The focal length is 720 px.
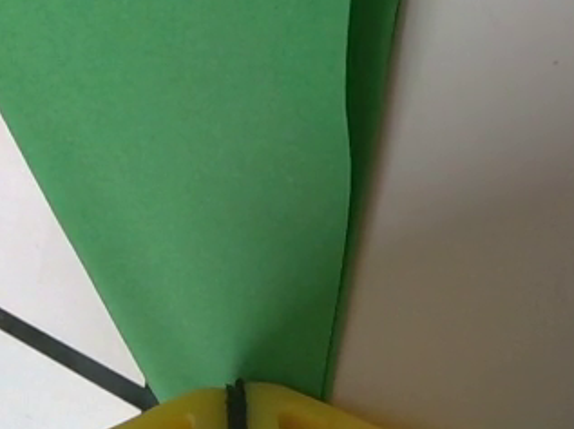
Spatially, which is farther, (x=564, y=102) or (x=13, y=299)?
(x=13, y=299)

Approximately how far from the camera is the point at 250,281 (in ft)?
0.29

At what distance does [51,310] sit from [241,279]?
0.04 metres

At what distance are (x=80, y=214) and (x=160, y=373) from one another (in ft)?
0.08

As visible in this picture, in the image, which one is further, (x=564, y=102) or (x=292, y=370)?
(x=292, y=370)

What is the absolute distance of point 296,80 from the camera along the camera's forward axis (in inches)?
3.11

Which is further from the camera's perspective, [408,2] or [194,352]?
[194,352]

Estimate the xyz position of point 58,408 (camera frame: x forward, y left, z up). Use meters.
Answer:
(0.116, 0.037, -0.031)

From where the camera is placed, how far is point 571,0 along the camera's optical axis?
67 millimetres

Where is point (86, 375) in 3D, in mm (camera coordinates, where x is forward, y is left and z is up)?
(111, 31, -25)

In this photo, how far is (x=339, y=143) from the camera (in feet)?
0.26

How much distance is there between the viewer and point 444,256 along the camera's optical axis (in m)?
0.08

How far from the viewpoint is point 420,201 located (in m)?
0.08

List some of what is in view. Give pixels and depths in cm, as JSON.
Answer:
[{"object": "paper", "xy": [172, 49], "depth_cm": 8.5}]

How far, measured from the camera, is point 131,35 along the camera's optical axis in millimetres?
88

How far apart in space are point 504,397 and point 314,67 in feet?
0.13

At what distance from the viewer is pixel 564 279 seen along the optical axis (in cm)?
7.4

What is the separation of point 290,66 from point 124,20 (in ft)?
0.08
